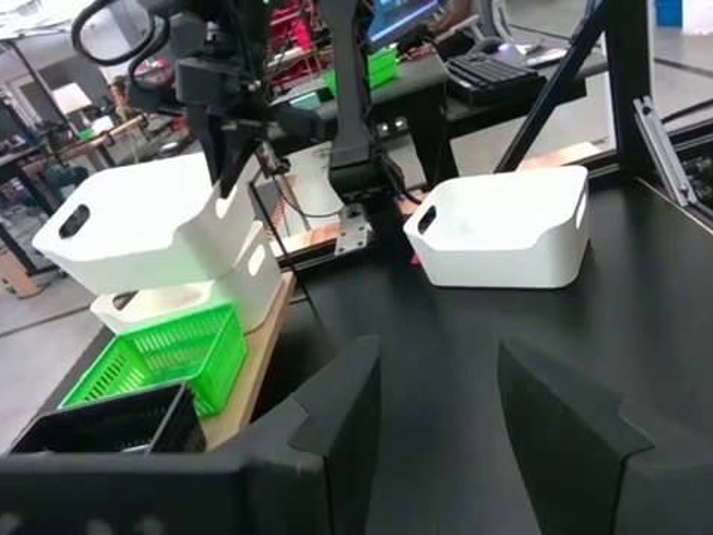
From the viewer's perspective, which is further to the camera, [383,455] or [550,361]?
[383,455]

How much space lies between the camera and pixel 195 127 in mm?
477

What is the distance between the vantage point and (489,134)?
1021 millimetres

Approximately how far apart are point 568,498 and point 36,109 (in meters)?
4.536

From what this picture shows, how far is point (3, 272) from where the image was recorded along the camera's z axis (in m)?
3.561

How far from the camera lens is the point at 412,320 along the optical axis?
1.782 ft

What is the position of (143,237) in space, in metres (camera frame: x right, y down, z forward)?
(-0.255, -0.037, 0.601)

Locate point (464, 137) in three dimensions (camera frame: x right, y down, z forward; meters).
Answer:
(0.239, -0.288, 1.049)

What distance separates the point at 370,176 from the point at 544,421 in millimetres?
587

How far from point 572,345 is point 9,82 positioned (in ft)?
14.932

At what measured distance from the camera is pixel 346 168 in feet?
2.117

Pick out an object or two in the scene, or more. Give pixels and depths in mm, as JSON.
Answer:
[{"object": "tilted white basket", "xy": [141, 223], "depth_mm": 601}, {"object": "black basket", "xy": [104, 424], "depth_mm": 429}, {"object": "black counter", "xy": [691, 342], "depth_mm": 378}, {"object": "green basket", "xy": [156, 357], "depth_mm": 550}, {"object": "shelf", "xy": [268, 349], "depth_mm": 532}]

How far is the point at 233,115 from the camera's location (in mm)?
478

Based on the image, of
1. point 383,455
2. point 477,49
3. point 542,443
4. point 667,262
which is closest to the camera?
point 542,443

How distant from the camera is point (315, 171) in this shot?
1126mm

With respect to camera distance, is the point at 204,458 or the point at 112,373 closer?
the point at 204,458

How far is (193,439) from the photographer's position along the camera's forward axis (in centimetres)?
40.4

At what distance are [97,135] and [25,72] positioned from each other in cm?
77.3
